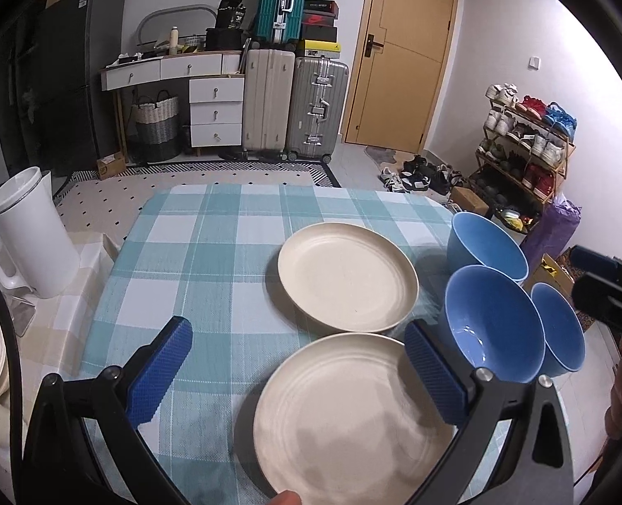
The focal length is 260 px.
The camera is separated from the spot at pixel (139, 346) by one foot.
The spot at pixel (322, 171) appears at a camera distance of seven feet.
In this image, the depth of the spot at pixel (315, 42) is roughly five feet.
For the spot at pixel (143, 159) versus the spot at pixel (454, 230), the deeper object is the spot at pixel (143, 159).
